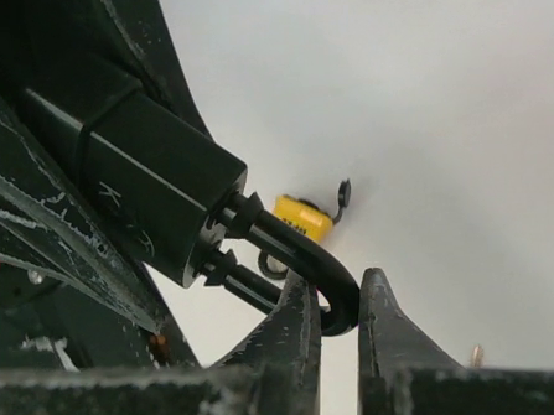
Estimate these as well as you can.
* **the spot at pixel column 103, row 245 camera depth (millimeters):** 125
* **range to the spot at pixel column 263, row 22 (millimeters):** 563
* **Euclidean the spot at pixel column 263, row 22–the spot at pixel column 103, row 245 (millimeters):** 483
* **distance between the spot at pixel column 420, row 78 and the spot at pixel column 355, row 406 (millimeters):** 307
* **depth gap the spot at pixel column 257, row 27 vs the spot at pixel column 346, row 359 (millimeters):** 172
